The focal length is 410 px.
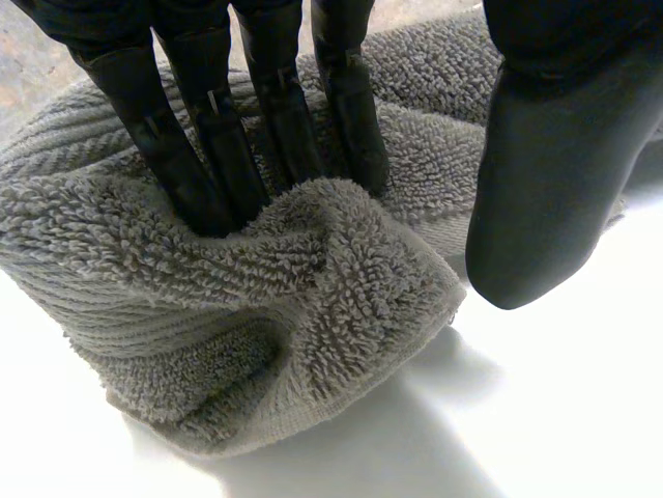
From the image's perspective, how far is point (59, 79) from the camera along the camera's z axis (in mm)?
510

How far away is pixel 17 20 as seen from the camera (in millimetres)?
474

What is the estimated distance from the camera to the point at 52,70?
504 millimetres
